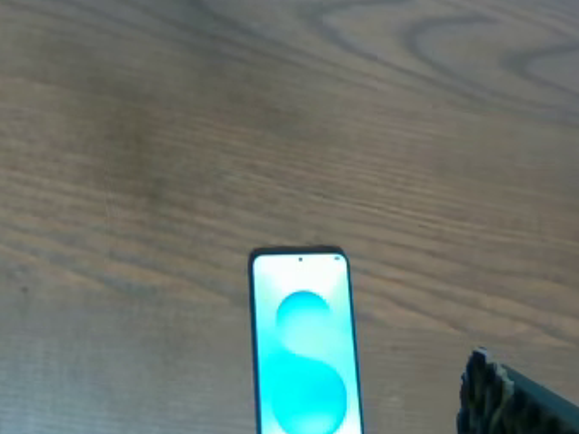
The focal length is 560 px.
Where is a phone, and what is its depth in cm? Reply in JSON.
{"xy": [309, 428], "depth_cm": 37.9}
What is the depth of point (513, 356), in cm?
43.1
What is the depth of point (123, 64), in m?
0.420
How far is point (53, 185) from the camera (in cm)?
38.8
